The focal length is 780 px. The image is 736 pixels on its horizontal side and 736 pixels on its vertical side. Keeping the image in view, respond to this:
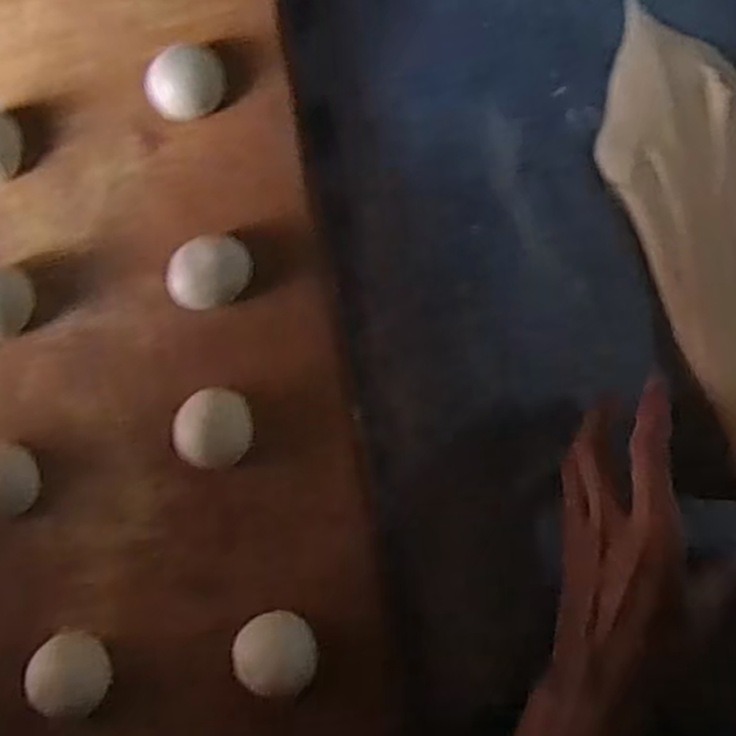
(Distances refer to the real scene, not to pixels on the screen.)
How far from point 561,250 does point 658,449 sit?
0.14 m

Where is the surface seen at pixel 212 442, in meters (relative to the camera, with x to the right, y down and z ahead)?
(-0.087, 0.042, 0.433)

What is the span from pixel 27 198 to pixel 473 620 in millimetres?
365

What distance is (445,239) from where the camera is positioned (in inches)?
19.13

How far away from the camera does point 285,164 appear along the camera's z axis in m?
0.47

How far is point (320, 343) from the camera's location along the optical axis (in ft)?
1.52

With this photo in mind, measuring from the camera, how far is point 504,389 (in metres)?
0.47

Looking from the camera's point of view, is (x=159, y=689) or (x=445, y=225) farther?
(x=445, y=225)

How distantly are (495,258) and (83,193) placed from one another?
0.837 feet

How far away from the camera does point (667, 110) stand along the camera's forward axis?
0.48 m

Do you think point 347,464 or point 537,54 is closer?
point 347,464

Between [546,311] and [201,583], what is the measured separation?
26.2 cm

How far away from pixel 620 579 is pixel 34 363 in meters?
0.35

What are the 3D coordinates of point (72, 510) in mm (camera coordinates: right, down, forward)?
(-170, 82, 445)

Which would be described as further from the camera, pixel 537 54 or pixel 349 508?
pixel 537 54

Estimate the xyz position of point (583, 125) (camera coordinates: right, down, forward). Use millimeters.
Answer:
(136, -154, 496)

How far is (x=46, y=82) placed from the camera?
0.48 metres

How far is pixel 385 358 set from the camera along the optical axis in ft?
1.54

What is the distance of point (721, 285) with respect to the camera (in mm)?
465

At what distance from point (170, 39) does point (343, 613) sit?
0.36 metres

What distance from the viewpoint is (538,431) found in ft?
1.55
